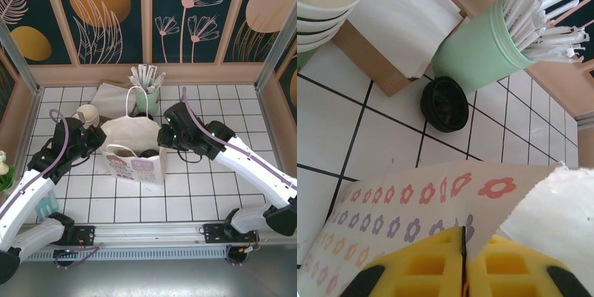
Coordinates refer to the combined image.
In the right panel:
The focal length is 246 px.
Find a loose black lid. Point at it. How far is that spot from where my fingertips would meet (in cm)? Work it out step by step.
Where the fingertips would meet: pixel (465, 238), depth ~ 9.4 cm
Loose black lid: pixel (445, 104), depth ~ 41.4 cm
Ahead = object depth - fingertip depth = 41.4 - 9.4 = 32.0 cm
Right of the fingertips ~ -3.0 cm
Down from the fingertips ~ -11.1 cm
Distance = sqrt(ahead**2 + right**2 + down**2) = sqrt(32.0**2 + (-3.0)**2 + (-11.1)**2) = 34.0 cm
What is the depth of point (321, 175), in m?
0.28
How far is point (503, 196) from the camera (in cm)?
8.9
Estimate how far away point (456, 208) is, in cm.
10.8
